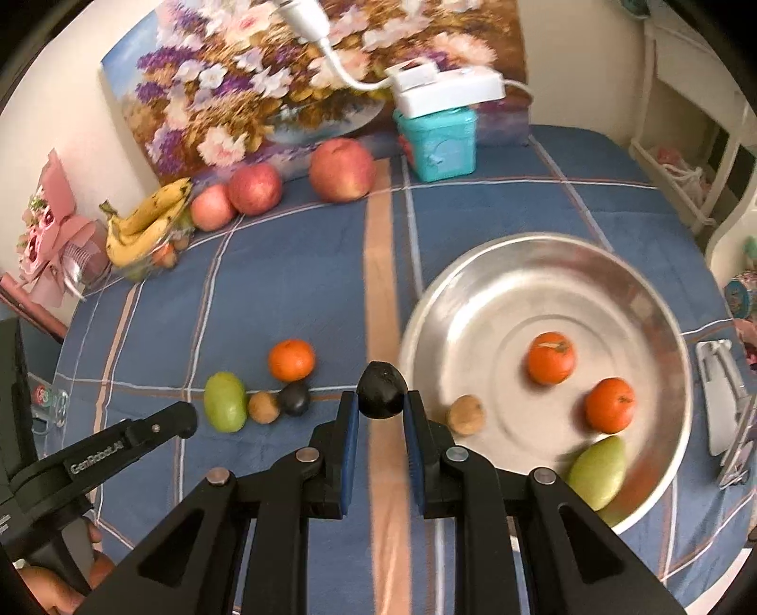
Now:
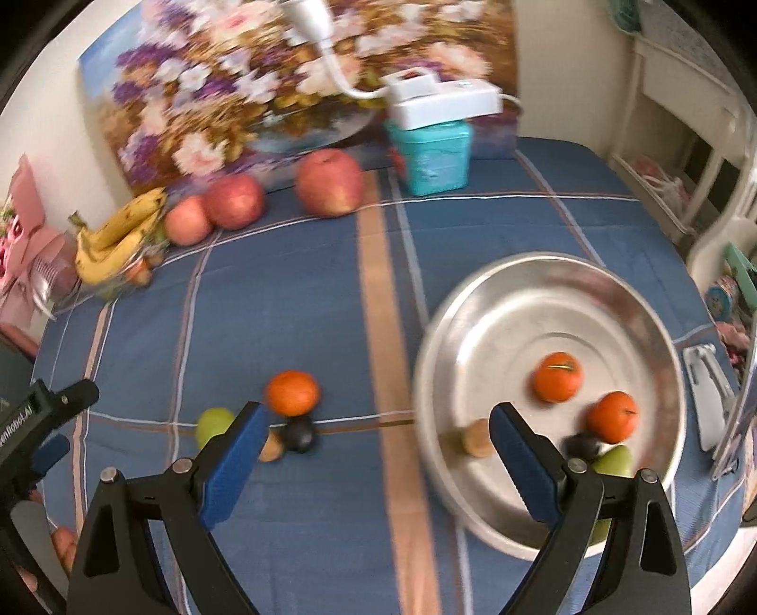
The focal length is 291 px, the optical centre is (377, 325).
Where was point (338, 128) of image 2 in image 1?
[351, 119]
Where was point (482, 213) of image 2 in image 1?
[488, 197]
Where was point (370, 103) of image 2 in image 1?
[378, 94]
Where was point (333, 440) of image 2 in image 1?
[327, 406]
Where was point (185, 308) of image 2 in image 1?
[206, 286]
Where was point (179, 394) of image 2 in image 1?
[195, 363]
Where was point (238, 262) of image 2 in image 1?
[256, 245]
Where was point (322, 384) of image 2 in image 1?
[320, 354]
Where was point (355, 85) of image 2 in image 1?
[363, 78]
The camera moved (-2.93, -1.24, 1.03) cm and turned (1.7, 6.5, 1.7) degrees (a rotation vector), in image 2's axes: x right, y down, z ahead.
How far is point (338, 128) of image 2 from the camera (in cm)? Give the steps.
Same point in image 1: (351, 119)
Lens distortion: too large to triangulate
Depth ≈ 30.2 cm
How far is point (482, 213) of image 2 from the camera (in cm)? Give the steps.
Same point in image 1: (488, 197)
Lens distortion: too large to triangulate
Depth ≈ 27.9 cm
